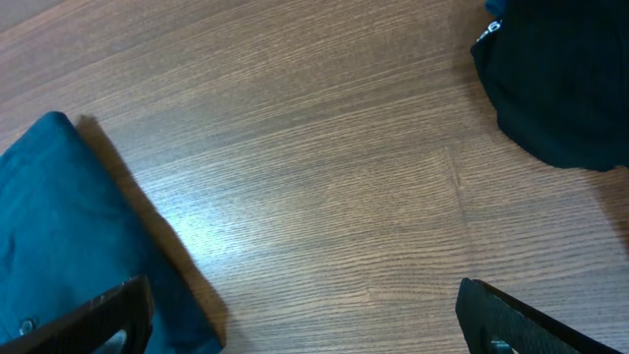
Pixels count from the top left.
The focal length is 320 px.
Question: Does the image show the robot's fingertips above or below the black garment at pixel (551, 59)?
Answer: below

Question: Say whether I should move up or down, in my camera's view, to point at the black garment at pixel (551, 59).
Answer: up

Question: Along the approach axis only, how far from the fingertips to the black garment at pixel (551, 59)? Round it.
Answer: 14 cm

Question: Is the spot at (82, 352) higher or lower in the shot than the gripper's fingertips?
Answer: lower

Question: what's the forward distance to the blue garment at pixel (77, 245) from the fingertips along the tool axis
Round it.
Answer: 16 cm

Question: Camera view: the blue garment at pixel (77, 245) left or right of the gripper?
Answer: left

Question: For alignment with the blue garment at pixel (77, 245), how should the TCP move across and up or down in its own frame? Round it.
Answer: left by 21 cm and down by 10 cm

